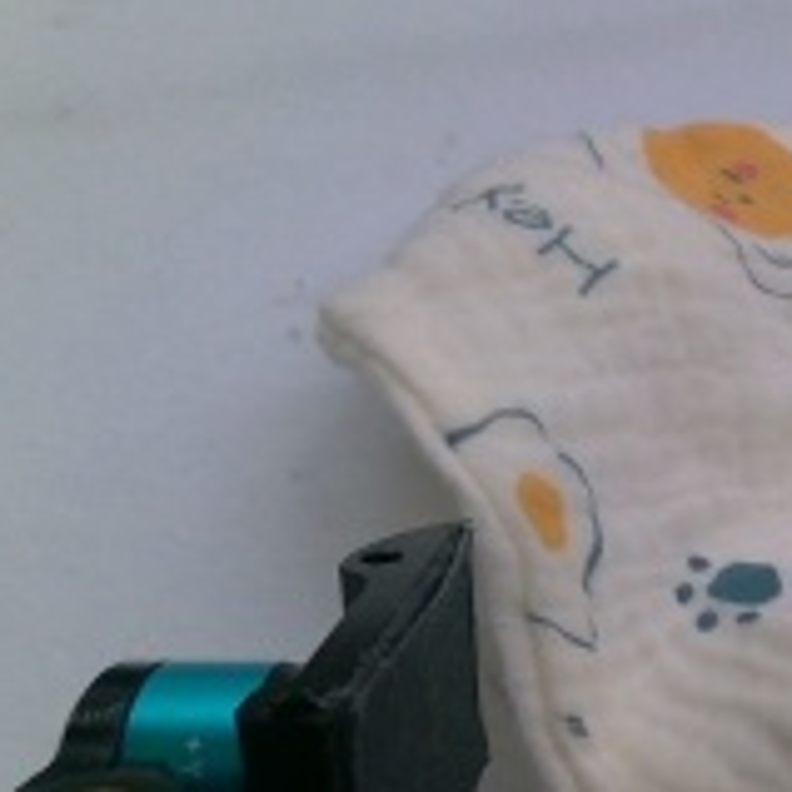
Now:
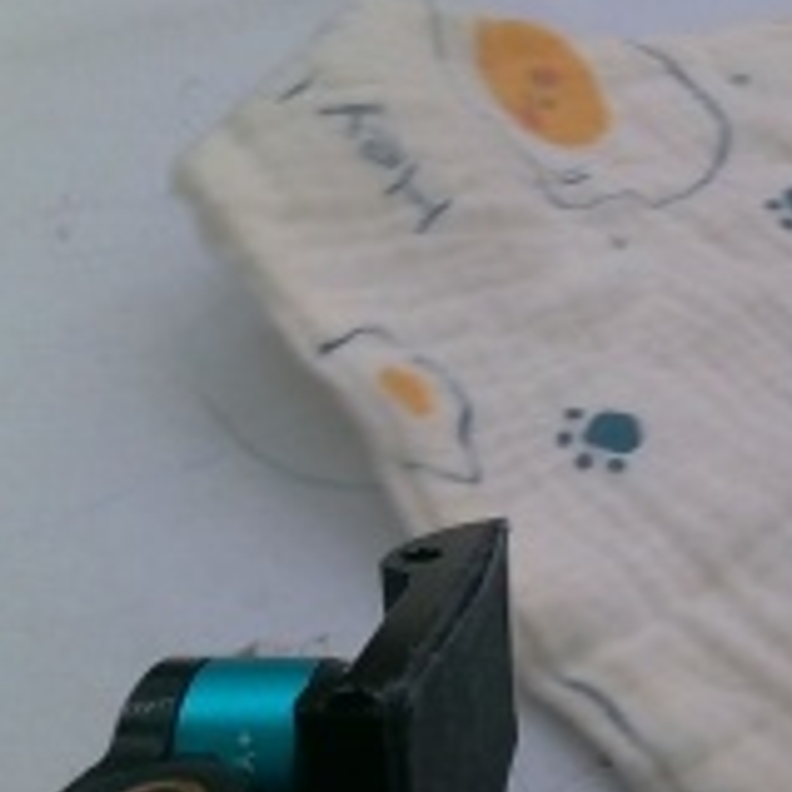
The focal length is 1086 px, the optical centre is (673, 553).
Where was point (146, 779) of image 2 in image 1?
on the gripper
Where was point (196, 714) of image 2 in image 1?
on the gripper
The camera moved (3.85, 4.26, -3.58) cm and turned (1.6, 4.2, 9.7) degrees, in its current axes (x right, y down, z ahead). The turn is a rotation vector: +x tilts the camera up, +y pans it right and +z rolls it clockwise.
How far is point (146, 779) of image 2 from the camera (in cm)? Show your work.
Match in image 1: it moves with the camera, so can't triangulate
Depth ≈ 6.7 cm
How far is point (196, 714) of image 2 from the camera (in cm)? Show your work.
Match in image 1: it moves with the camera, so can't triangulate
Depth ≈ 7.5 cm
